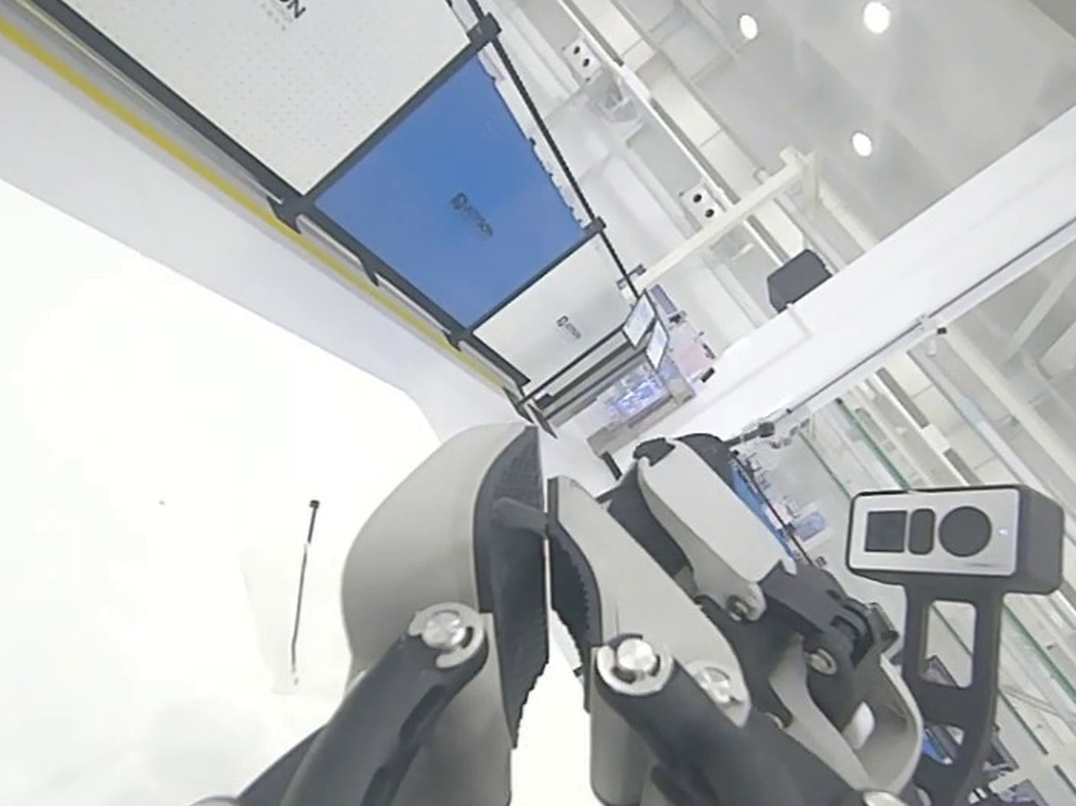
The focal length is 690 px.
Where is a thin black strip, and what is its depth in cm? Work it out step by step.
Pixel: (487, 28)
Edge pixels: (318, 198), (493, 22)
Size in the image = sqrt((493 - 318)^2 + (198 - 22)^2) = 248 px
True size ≈ 82.0 cm
Distance = focal length * true size / size in the image = 690 * 82.0 / 248 = 228.1 cm
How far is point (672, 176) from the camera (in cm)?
511.0
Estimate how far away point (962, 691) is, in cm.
24.0
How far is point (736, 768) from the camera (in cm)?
7.5
